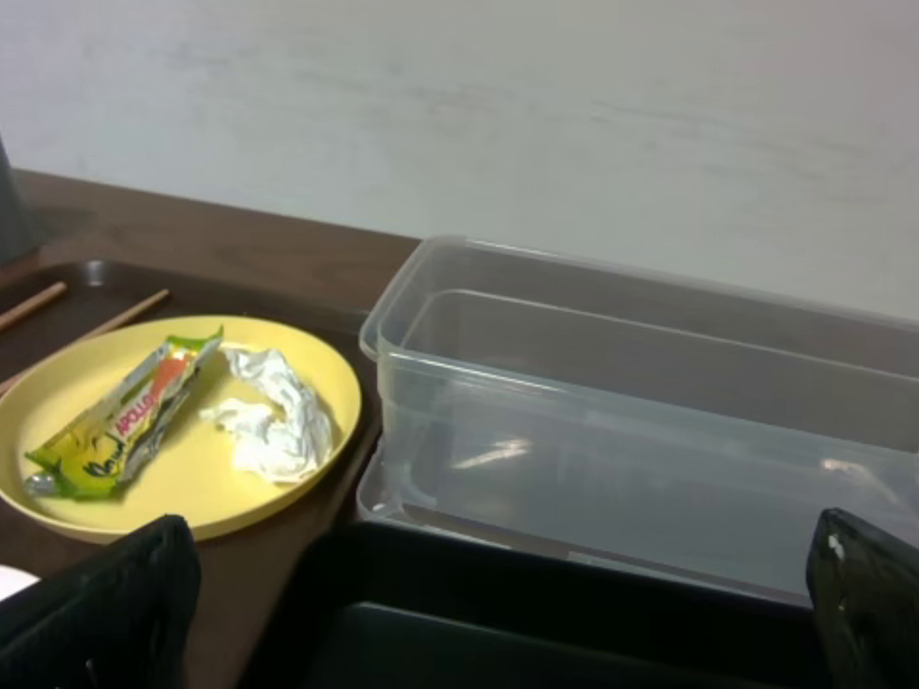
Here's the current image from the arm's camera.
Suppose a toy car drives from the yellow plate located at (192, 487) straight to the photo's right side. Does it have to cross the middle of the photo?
yes
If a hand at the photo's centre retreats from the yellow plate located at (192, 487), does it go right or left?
right
